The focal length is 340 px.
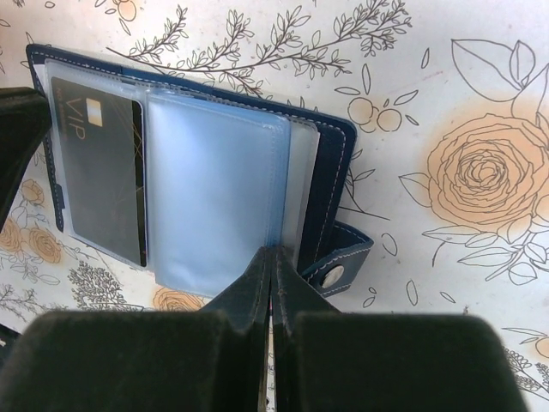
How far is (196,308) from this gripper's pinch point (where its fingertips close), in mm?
74

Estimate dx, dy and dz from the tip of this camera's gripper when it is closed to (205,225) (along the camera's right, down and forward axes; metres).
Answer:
(-0.030, -0.013, 0.002)

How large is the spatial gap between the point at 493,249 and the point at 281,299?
88 mm

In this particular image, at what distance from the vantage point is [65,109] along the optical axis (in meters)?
0.155

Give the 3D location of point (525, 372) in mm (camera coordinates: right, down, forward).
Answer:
(105, 68, 139)

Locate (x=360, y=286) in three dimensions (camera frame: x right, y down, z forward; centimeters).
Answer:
(3.8, 3.4, 14.9)

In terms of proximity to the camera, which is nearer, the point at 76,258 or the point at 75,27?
the point at 75,27

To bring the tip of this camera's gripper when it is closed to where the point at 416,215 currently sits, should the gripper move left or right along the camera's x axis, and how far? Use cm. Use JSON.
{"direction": "right", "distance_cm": 5.5}

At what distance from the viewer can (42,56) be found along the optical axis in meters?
0.156

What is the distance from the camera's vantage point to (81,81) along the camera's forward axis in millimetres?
145

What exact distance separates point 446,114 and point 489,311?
0.081m

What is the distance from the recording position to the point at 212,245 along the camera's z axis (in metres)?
0.154

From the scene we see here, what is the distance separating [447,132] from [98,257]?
0.657 ft

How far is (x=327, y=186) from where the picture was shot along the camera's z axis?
0.131m

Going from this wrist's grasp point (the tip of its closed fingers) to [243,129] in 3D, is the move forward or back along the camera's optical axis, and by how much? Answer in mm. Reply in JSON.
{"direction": "back", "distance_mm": 22}

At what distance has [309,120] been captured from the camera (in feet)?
0.410

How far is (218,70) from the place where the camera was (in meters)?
0.131

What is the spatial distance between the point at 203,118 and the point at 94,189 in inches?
3.08

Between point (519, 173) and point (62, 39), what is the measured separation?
19.3cm

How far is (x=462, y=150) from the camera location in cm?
11.3

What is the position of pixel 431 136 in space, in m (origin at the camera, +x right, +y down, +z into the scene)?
(0.054, -0.025, 0.115)

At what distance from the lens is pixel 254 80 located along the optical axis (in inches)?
5.04

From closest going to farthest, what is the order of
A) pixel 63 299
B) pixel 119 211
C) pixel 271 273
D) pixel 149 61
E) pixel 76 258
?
pixel 271 273, pixel 149 61, pixel 119 211, pixel 76 258, pixel 63 299

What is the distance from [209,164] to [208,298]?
0.072 metres

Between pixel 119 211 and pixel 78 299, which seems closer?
pixel 119 211

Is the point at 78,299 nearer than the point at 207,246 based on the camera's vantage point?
No

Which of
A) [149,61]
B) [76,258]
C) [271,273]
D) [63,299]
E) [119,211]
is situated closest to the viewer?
[271,273]
